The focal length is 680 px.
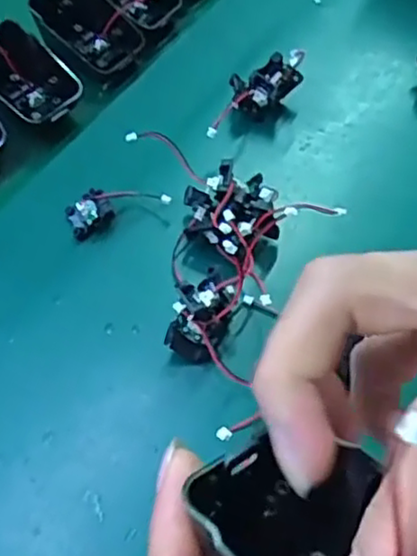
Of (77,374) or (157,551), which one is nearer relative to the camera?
(157,551)

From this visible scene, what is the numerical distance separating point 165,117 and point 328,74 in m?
0.105

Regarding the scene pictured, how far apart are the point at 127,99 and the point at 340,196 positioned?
0.146 meters

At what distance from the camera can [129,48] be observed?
43.7 cm

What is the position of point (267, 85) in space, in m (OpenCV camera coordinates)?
(0.033, -0.108, 0.381)

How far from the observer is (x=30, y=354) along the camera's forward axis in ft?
1.032

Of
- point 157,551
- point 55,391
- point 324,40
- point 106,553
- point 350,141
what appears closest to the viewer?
point 157,551

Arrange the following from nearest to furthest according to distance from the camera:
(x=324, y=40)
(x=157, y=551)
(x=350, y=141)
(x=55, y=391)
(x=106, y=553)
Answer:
(x=157, y=551), (x=106, y=553), (x=55, y=391), (x=350, y=141), (x=324, y=40)

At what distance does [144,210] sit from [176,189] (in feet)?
0.065

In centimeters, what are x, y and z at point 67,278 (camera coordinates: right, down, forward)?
(-7.0, 0.0, 33.9)

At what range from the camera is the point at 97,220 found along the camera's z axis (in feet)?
1.130

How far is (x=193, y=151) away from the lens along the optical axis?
0.385 metres

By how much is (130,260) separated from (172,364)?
0.062 m

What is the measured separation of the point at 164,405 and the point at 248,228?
0.307 ft

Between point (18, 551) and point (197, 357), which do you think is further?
point (197, 357)

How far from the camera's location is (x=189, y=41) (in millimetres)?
456

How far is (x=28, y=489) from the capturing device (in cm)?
27.8

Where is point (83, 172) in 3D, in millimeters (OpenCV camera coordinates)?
(-69, -58, 369)

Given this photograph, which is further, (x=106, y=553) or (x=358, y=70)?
(x=358, y=70)

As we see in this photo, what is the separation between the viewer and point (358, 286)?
163mm

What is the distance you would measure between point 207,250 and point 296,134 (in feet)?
0.324

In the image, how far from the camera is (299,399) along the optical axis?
161 mm

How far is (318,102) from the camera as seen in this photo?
0.404m
